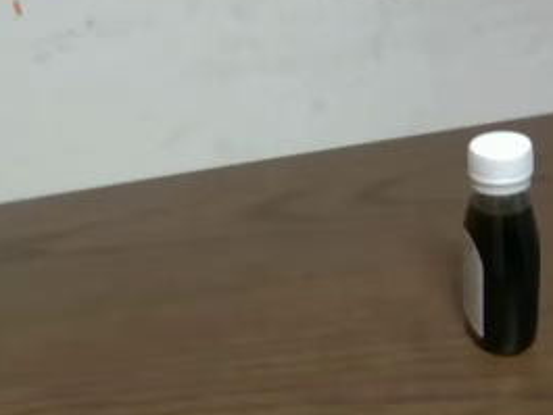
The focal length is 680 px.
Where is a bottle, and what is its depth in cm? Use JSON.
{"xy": [501, 255], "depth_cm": 32.9}
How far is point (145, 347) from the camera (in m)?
0.412
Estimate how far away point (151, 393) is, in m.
0.376
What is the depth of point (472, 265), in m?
0.347
